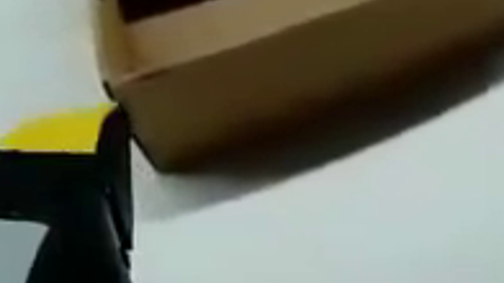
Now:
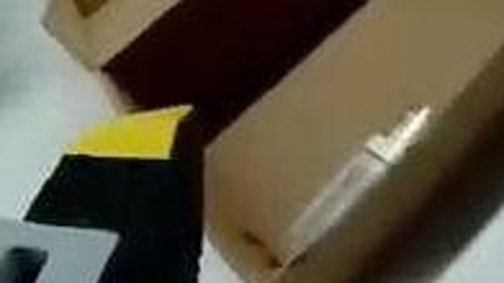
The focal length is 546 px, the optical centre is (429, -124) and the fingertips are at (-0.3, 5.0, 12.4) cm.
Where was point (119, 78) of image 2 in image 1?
out of view
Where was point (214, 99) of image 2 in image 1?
out of view
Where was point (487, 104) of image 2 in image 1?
[366, 50]
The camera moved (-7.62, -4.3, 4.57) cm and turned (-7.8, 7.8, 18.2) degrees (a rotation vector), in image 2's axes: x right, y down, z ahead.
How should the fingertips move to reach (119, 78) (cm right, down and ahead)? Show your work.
Match in image 1: out of view, so can't triangulate
Depth by eye ≈ 24.7 cm
Right of the camera ≈ -16.9 cm
Down from the camera ≈ 11.0 cm
Offset = (right, down, depth) - fingertips = (-16.9, 11.0, 24.7) - (-0.3, 5.0, 12.4) = (-16.6, 6.0, 12.3) cm
Between the fingers? no
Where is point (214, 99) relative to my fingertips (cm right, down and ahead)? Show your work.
Match in image 1: out of view, so can't triangulate
Depth by eye ≈ 30.0 cm
Right of the camera ≈ -13.4 cm
Down from the camera ≈ 13.8 cm
Offset = (right, down, depth) - fingertips = (-13.4, 13.8, 30.0) - (-0.3, 5.0, 12.4) = (-13.1, 8.8, 17.6) cm
Between the fingers? no
